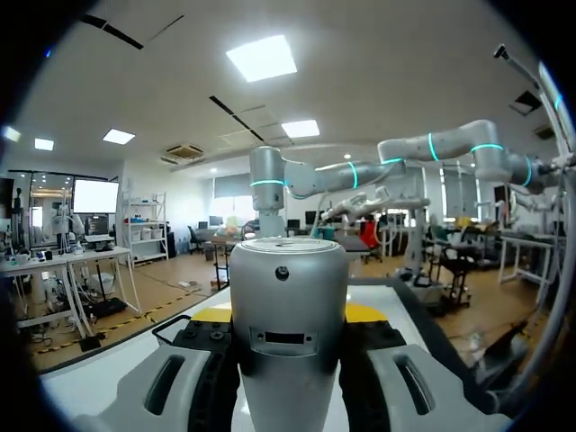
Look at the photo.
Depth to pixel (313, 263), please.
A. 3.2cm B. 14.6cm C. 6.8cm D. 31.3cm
C
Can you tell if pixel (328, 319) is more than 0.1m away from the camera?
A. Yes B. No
B
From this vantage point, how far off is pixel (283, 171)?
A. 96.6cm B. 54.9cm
B
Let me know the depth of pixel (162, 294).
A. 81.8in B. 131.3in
A
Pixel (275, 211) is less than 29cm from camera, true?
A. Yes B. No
B
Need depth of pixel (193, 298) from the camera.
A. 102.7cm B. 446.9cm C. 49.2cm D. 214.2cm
D
